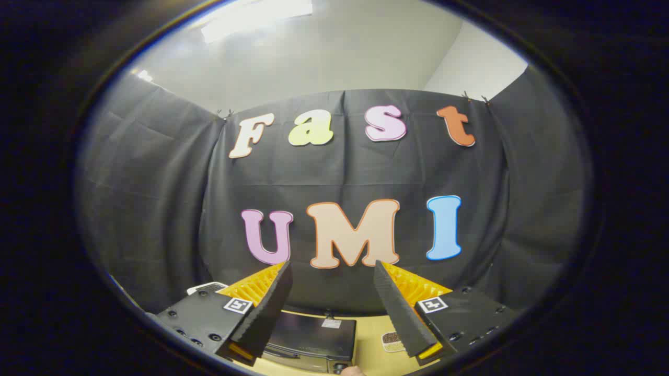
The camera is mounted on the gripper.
Question: Depth to the spot at 446,122, please.
Answer: 67.5 centimetres.

Question: For my depth test, please say which of the spot at 424,304 and the spot at 409,139 is the farther object.
Answer: The spot at 409,139, by depth.

Question: Judge whether the spot at 361,119 lies more than 200 centimetres away from the camera. (yes/no)
Answer: no

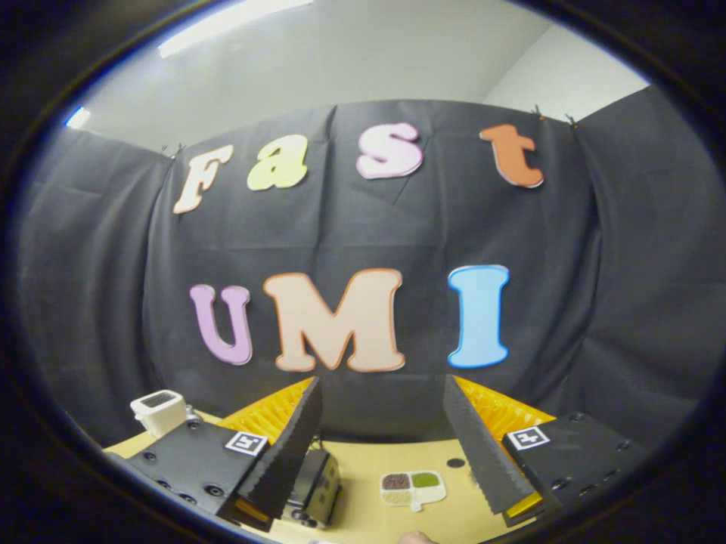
Question: Depth to the spot at 436,323, please.
Answer: 60.5 centimetres.

Question: For my depth test, please say which of the spot at 320,149 and the spot at 524,365 is the farther object.
Answer: The spot at 320,149, by depth.

Question: Judge whether the spot at 413,393 lies more than 100 centimetres away from the camera. (yes/no)
Answer: no

